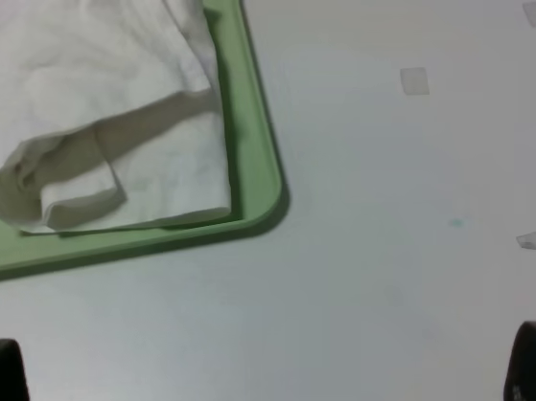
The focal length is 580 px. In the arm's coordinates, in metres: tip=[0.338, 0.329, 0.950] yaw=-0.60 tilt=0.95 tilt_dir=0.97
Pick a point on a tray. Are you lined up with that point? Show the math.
Tray: at (257, 164)
Spot straight below the gripper: below the picture
Error right in the picture ≈ 0.008 m
Error up in the picture ≈ 0.237 m
Picture right, in the arm's axes = (cos(yaw), sin(yaw)) = (cos(-0.60), sin(-0.60)) = (0.825, -0.565)
Picture up, in the arm's axes = (-sin(yaw), cos(yaw)) = (0.565, 0.825)
Move = error right · picture right + error up · picture up = 0.008 · (0.825, -0.565) + 0.237 · (0.565, 0.825) = (0.141, 0.191) m
Goal = tip + move = (0.338, 0.329) + (0.141, 0.191) = (0.479, 0.520) m
Distance to move = √(0.141² + 0.191²) = 0.237 m
Lined up (within 0.02 m)? 0.237 ≥ 0.02, so no
